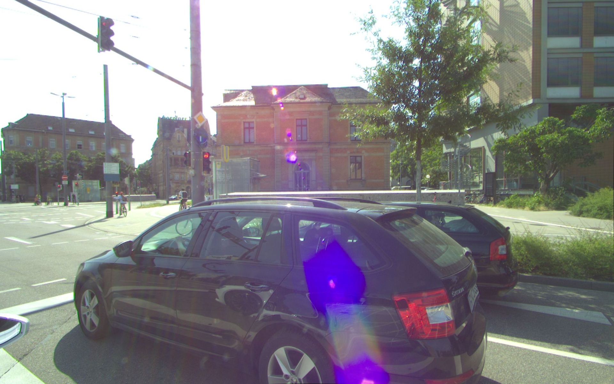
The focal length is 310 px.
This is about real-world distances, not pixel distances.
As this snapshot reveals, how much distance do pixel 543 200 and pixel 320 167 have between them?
20.4 metres

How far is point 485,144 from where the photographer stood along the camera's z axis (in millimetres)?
30765

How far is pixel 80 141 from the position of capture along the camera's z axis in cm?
7747

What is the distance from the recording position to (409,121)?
23.9 feet

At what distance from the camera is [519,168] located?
83.3ft

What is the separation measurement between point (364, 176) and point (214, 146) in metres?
17.5

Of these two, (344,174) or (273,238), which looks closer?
(273,238)

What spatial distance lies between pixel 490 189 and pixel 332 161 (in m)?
16.4

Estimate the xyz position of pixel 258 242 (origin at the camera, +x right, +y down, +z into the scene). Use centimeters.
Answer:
(-65, 57, 418)

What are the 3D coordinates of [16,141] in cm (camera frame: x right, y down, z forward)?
(-6449, -1200, 6948)

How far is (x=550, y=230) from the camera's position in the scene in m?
11.2

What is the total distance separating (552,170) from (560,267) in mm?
20712

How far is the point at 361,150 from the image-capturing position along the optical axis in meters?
35.9

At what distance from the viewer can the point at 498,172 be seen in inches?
1139

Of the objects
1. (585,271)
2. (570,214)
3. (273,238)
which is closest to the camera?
(273,238)

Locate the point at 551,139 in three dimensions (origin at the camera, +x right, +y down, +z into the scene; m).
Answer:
(15.41, -3.54, 19.78)

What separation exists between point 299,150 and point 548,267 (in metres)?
30.6

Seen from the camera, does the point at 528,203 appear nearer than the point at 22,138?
Yes

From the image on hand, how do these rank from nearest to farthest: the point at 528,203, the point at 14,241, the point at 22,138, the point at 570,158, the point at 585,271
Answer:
the point at 585,271 → the point at 14,241 → the point at 570,158 → the point at 528,203 → the point at 22,138

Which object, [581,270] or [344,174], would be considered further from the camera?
[344,174]

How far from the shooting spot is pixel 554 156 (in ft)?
64.7

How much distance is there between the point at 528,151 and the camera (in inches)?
867

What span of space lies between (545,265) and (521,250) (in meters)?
0.44
